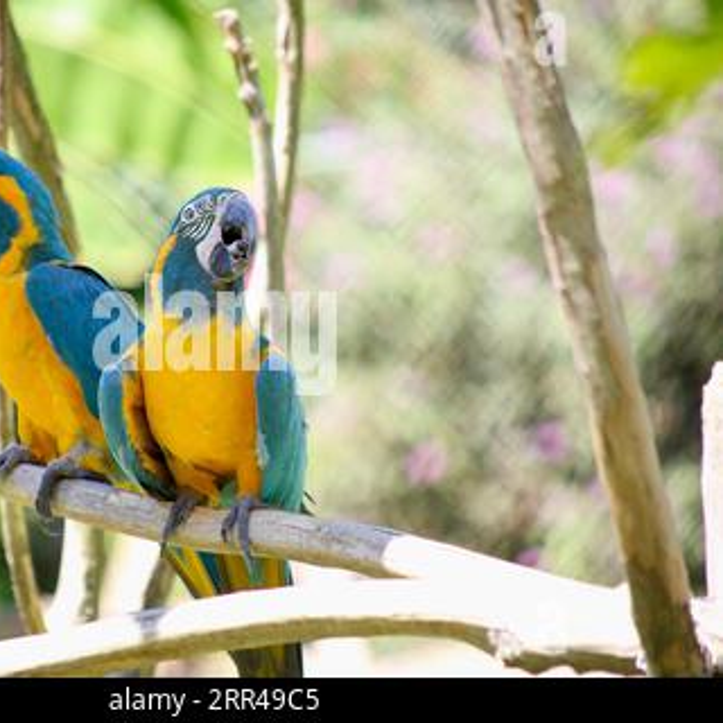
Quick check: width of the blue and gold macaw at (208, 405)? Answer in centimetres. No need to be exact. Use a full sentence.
The width of the blue and gold macaw at (208, 405) is 21 cm.
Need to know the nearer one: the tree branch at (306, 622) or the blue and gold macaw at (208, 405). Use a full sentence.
Between the tree branch at (306, 622) and the blue and gold macaw at (208, 405), the one closer to the camera is the tree branch.
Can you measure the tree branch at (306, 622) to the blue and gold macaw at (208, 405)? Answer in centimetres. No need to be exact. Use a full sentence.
The 3D distance between the tree branch at (306, 622) and the blue and gold macaw at (208, 405) comes to 49 cm.
